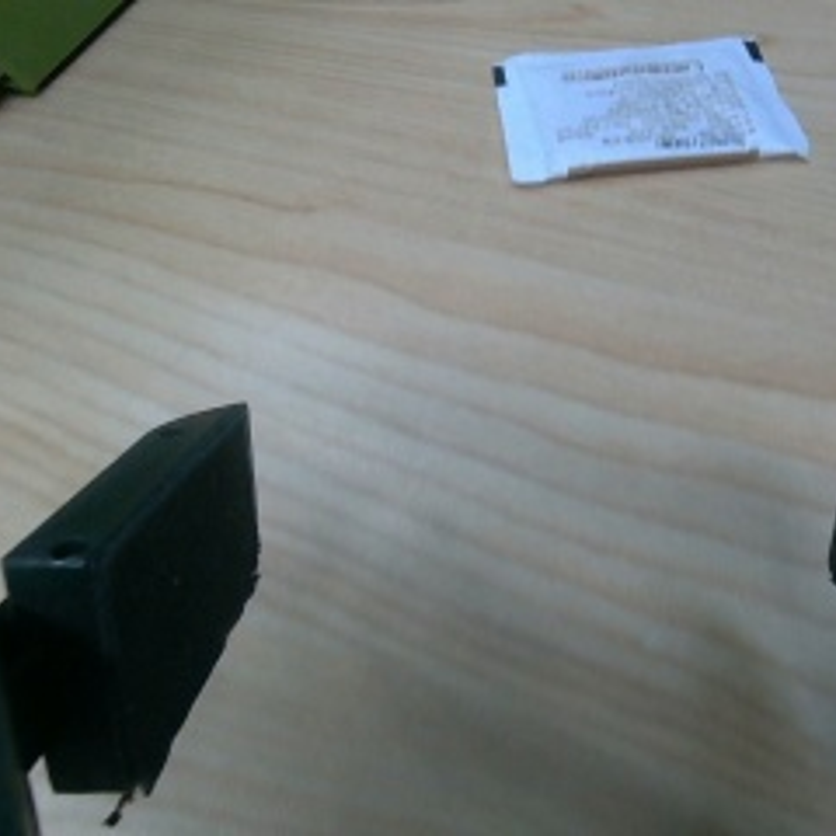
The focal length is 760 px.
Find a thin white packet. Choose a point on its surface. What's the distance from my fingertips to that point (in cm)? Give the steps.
Where the fingertips would meet: at (528, 461), depth ≈ 11.2 cm
Thin white packet: at (667, 106), depth ≈ 17.9 cm
Ahead = object depth − fingertip depth = 17.9 − 11.2 = 6.7 cm
Right of the fingertips ≈ 3.8 cm
Down from the fingertips ≈ -8.0 cm
Distance = √(ahead² + right² + down²) = √(6.7² + 3.8² + (-8.0)²) = 11.1 cm
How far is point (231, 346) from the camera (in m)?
0.153
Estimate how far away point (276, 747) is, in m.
0.112
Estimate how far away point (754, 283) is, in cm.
15.3
